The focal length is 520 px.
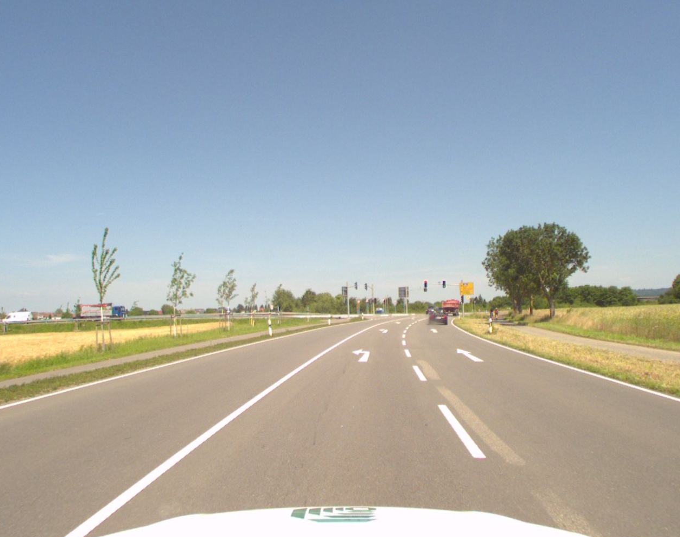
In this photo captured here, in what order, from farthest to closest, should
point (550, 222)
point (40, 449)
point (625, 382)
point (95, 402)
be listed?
1. point (550, 222)
2. point (625, 382)
3. point (95, 402)
4. point (40, 449)

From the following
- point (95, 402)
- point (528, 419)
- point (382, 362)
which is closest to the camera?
point (528, 419)

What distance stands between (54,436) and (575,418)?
6.86m

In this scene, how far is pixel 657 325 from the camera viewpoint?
25.0 m

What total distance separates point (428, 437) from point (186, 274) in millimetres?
32508

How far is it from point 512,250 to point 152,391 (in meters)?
46.1

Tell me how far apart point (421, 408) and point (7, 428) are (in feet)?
19.1

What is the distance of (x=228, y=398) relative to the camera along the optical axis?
9.13 m

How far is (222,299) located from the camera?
56370 millimetres

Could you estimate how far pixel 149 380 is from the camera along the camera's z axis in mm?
11486

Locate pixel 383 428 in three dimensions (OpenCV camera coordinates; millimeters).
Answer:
(555, 2043, 6664)

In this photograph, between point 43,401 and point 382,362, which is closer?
point 43,401

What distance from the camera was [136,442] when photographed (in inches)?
232

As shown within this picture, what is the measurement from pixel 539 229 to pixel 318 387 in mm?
41347

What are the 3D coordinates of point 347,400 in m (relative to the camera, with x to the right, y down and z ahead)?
(0.11, 2.21, 8.73)

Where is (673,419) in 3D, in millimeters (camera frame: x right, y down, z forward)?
(4549, 2049, 7156)

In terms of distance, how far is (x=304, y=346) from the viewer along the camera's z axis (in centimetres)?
2280

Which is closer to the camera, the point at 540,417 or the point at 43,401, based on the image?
the point at 540,417

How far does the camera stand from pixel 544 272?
162 feet

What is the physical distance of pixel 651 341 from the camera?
73.6 feet

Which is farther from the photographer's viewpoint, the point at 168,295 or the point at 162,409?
the point at 168,295

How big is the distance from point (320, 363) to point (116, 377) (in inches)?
217

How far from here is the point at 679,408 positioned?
7939 mm
